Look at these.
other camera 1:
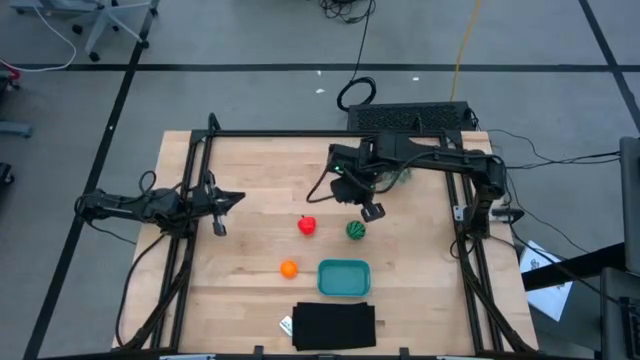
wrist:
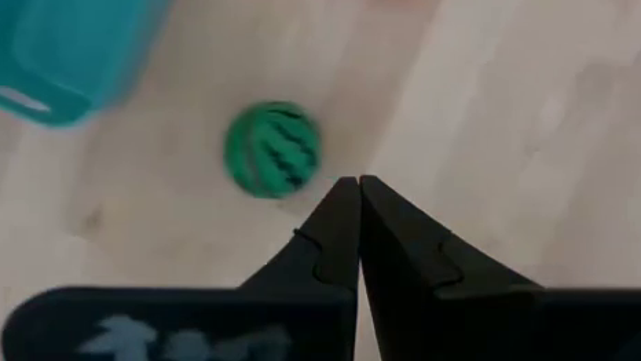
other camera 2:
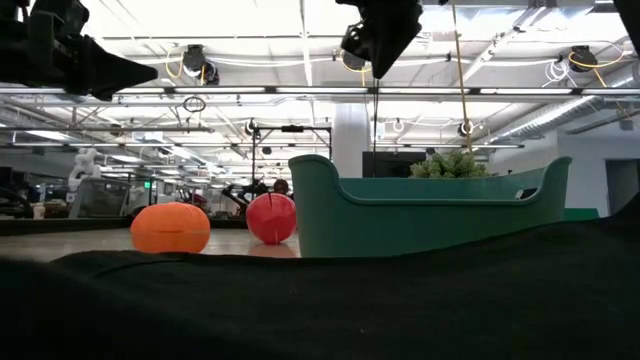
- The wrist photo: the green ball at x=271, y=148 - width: 2.3 inches
